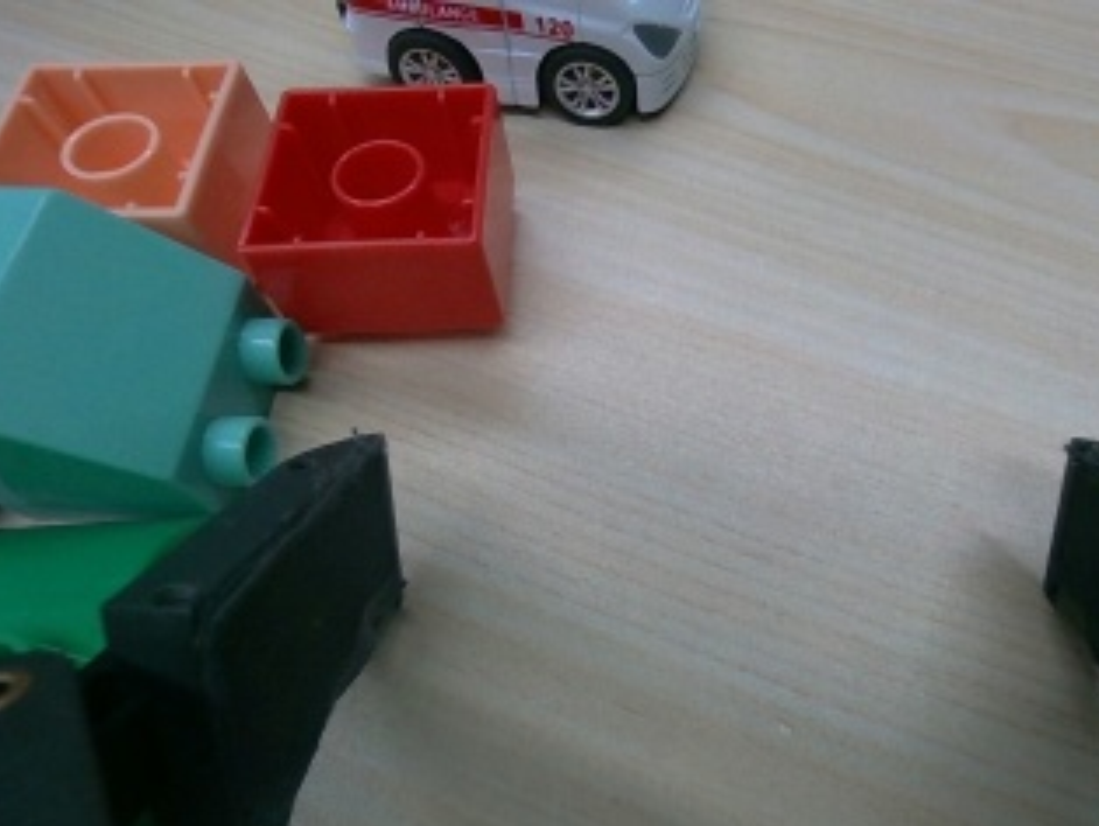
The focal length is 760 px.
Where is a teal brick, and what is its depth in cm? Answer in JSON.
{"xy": [71, 351], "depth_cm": 8.7}
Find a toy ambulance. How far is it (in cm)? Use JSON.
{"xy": [519, 47], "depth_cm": 13.0}
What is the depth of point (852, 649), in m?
0.096
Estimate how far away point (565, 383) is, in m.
0.115
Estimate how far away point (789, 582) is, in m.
0.100
